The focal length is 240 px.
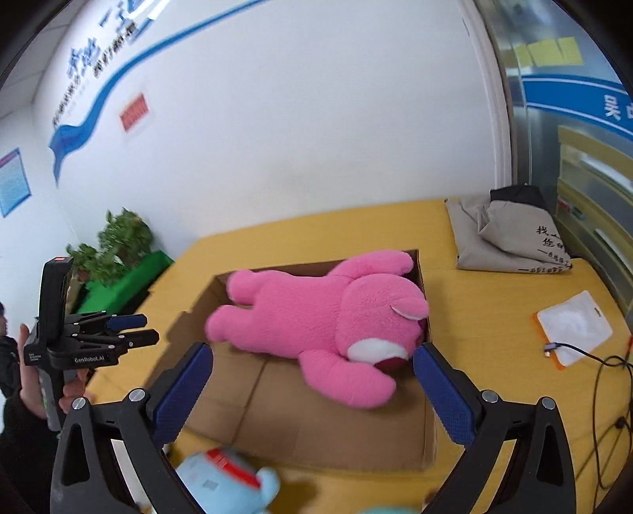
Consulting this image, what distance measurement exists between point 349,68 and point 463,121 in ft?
1.294

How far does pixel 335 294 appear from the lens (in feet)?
1.108

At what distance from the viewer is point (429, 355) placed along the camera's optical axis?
94mm

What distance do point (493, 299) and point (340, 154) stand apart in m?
0.630

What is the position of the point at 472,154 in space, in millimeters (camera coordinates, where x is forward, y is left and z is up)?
(609, -524, 393)

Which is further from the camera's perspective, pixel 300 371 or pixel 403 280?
pixel 300 371

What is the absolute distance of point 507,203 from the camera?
479 millimetres

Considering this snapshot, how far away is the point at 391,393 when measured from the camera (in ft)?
0.805

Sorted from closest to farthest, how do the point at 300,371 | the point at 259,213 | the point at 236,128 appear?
the point at 300,371
the point at 236,128
the point at 259,213

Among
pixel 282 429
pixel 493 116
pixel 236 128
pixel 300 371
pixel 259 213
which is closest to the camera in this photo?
pixel 282 429

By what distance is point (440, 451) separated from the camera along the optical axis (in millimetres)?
208

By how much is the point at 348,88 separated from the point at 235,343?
0.759 meters

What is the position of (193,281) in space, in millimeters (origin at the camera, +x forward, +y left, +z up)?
(752, 408, -29)

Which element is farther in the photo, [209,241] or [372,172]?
[209,241]

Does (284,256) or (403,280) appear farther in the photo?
(284,256)

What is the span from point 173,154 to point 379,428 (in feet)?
3.804

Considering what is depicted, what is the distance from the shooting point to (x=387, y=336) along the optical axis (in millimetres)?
276

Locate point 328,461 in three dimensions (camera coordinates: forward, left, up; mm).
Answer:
(239, -19, -238)

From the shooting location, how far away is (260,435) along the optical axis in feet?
0.955

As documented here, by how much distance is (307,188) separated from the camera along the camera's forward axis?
842 mm

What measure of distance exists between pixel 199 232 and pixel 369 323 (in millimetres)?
1048

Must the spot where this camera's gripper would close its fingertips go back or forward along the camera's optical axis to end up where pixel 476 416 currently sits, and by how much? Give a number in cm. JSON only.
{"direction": "back", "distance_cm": 7.4}

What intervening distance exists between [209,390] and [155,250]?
3.959 feet

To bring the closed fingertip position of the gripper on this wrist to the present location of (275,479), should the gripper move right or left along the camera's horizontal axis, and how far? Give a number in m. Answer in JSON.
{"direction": "left", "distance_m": 0.042}

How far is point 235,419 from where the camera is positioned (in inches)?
12.61

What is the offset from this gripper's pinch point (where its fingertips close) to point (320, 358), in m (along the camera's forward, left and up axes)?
(0.181, -0.008, -0.078)

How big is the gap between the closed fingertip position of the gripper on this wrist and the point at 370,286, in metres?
0.202
